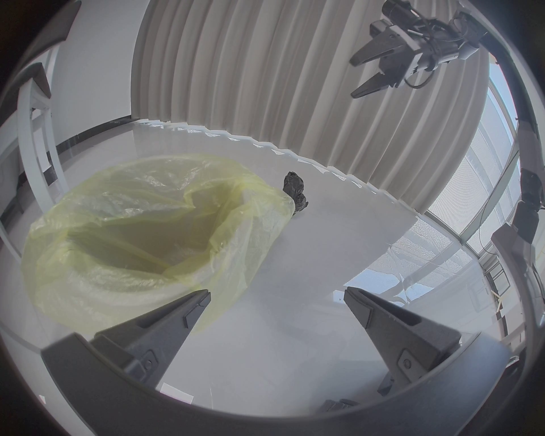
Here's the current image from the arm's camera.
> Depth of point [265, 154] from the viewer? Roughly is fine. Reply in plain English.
Point [265, 154] lies at roughly 1001 millimetres from the camera.
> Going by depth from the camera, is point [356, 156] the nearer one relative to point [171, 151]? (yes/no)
no
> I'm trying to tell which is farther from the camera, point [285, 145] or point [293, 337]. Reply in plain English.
Of the two, point [285, 145] and point [293, 337], the farther is point [285, 145].
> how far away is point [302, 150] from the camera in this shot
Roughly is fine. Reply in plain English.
The depth at point [302, 150] is 1083 millimetres.
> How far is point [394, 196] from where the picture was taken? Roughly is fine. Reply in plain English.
Looking through the camera, point [394, 196] is about 1052 millimetres away.
